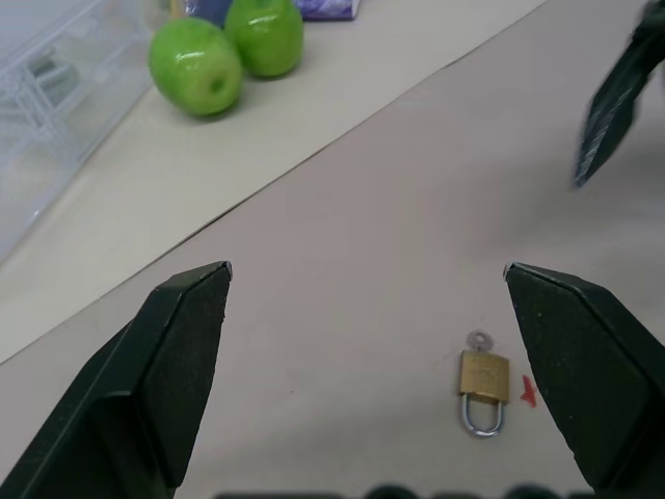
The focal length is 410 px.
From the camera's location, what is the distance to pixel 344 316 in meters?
0.217

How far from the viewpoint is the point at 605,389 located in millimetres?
68

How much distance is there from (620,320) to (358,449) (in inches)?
5.25

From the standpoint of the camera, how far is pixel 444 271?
229 millimetres

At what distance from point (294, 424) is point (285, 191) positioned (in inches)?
6.16

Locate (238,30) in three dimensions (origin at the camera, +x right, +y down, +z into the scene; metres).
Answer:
(-0.081, -0.189, 0.345)

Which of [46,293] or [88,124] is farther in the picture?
[88,124]

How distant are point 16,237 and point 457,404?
11.11 inches

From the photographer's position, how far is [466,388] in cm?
18.4

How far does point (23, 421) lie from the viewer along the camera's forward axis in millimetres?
198

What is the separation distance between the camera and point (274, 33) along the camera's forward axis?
1.136 feet

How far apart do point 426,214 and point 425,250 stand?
0.029 m

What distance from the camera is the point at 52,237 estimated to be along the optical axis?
272mm

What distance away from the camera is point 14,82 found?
249 millimetres

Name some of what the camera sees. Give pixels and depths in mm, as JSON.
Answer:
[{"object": "small silvery key", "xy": [477, 339], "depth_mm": 202}]

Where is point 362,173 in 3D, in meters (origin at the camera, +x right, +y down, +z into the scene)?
(0.020, -0.055, 0.289)

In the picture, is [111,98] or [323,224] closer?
[323,224]

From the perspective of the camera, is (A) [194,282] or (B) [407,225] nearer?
(A) [194,282]
